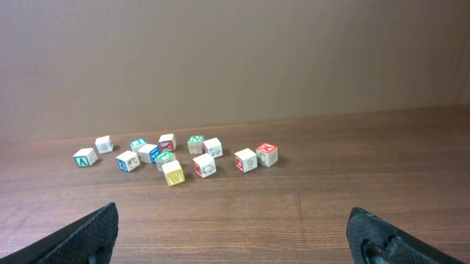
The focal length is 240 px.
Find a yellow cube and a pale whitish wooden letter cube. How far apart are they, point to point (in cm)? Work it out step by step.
Yellow cube: pixel (172, 168), depth ≈ 42.1 cm
Pale whitish wooden letter cube: pixel (245, 156), depth ≈ 43.0 cm
Offset across the image ≈ 13.2 cm
Depth offset = 43.0 − 42.1 = 0.9 cm
Distance = √(offset across the image² + depth offset²) = √(13.2² + 0.9²) = 13.2 cm
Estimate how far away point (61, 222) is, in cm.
37.1
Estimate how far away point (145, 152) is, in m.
0.49
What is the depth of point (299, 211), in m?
0.34
